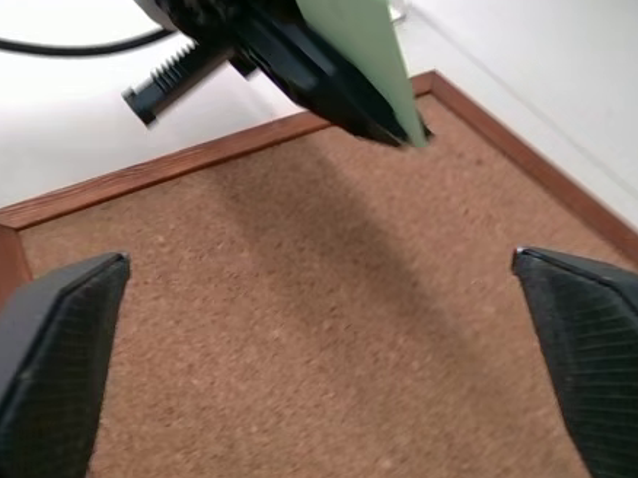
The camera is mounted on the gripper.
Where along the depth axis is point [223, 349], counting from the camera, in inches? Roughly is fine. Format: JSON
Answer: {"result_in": 9}
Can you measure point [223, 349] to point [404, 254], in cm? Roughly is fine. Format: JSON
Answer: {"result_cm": 10}
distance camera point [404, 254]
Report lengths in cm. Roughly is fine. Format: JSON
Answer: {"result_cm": 28}
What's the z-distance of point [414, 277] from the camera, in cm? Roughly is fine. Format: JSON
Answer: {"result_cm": 27}
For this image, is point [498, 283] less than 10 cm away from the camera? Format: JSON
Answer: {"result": false}
